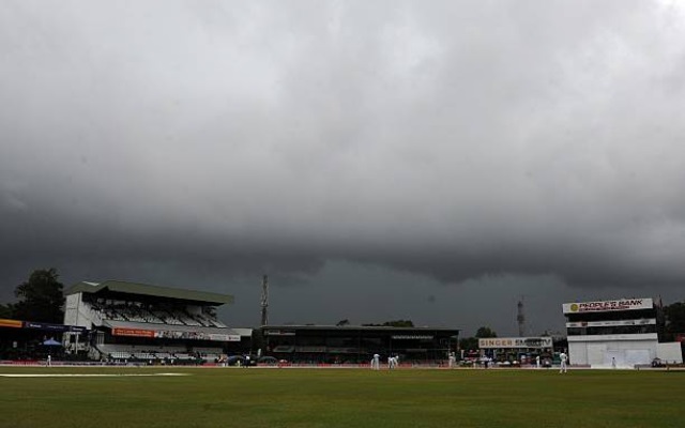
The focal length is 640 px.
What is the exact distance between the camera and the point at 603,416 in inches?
549

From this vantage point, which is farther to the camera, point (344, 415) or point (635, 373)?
point (635, 373)

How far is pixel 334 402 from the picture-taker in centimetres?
1778

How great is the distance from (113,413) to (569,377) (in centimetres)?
3360

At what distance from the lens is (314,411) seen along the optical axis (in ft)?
49.5

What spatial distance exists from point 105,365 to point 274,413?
60.4 metres

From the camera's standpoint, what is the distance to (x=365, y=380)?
3491cm

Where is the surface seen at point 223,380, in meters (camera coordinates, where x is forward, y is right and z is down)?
(33.53, -6.22, 8.67)

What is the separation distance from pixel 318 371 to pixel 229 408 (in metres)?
40.4

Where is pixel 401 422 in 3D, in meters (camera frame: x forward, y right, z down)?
(12.90, 1.19, 4.17)

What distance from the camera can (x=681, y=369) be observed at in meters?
57.8

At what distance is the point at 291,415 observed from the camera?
1405cm

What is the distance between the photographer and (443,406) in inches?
673

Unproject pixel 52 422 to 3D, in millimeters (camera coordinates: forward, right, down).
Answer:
(12234, -5505, 3958)

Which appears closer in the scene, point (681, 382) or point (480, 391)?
point (480, 391)

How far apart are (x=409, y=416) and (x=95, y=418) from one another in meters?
6.51

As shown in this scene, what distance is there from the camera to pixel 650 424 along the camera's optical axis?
1248 cm

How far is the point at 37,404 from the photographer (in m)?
15.9

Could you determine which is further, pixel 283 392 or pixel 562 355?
pixel 562 355

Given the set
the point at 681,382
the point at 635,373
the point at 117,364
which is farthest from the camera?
the point at 117,364

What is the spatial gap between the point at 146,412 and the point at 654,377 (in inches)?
1379

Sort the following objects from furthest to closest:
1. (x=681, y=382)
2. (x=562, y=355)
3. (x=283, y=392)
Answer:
1. (x=562, y=355)
2. (x=681, y=382)
3. (x=283, y=392)

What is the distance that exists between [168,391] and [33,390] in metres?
4.54
